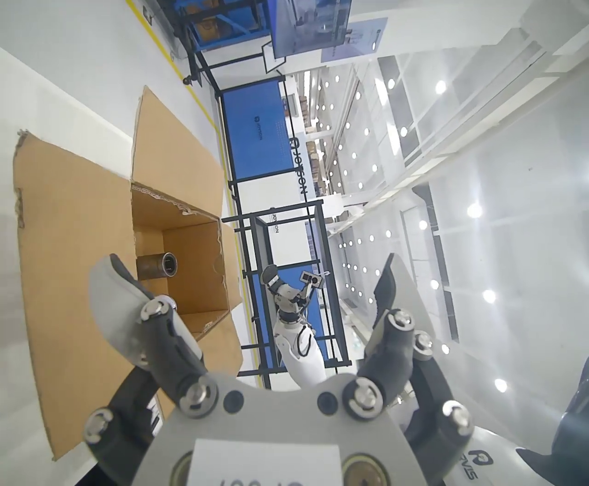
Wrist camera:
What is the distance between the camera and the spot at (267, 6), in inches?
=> The camera is 74.5 in from the spot at (267, 6).
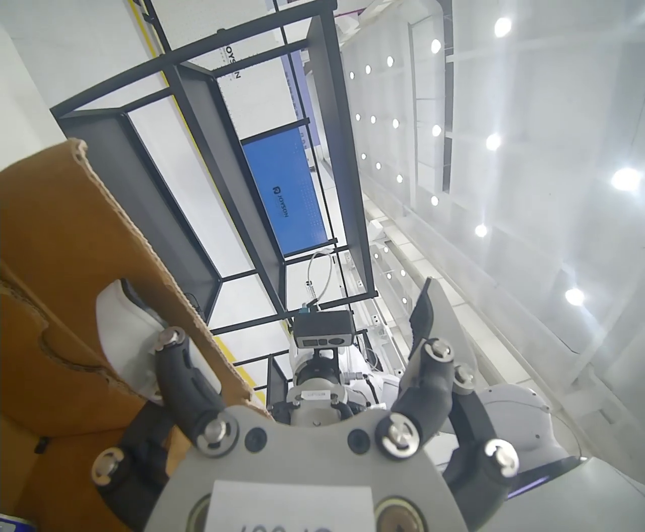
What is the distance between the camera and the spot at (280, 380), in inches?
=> The camera is 66.8 in from the spot at (280, 380).
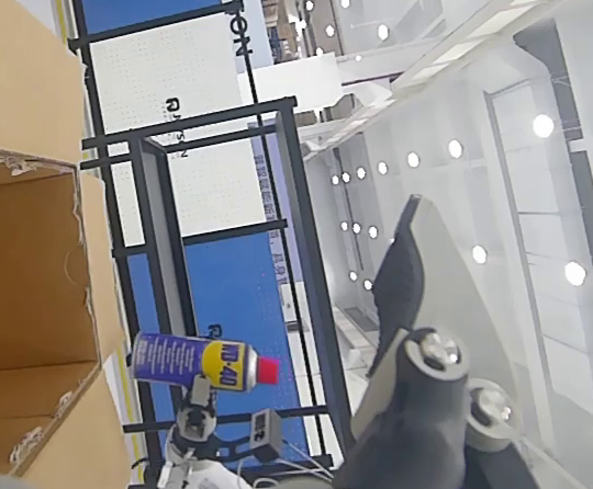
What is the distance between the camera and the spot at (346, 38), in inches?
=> The camera is 231.9 in from the spot at (346, 38).
